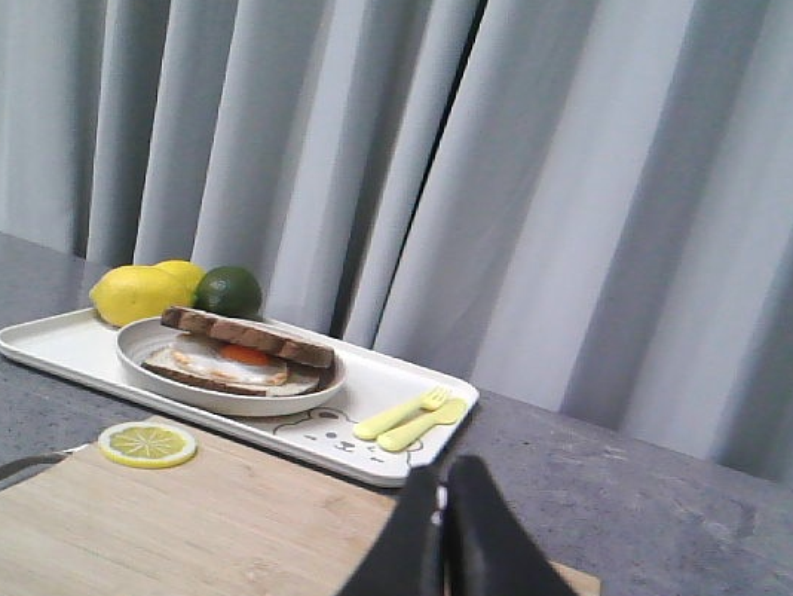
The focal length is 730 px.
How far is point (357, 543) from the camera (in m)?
0.430
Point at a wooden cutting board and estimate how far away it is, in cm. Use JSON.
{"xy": [119, 577], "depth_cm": 35.4}
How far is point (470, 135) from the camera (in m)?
0.770
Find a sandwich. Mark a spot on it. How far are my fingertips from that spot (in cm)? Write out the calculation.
Where the fingertips would meet: pixel (458, 516), depth ≈ 11.7 cm
Sandwich: pixel (238, 355), depth ≈ 63.0 cm
Ahead = object depth − fingertip depth = 63.0 − 11.7 = 51.3 cm
Right of the fingertips ≈ -17.6 cm
Down from the fingertips ≈ 0.3 cm
Straight-line distance = √(ahead² + right² + down²) = √(51.3² + (-17.6)² + 0.3²) = 54.2 cm
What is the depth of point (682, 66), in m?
0.716
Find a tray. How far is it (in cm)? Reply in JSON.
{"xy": [69, 347], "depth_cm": 64.1}
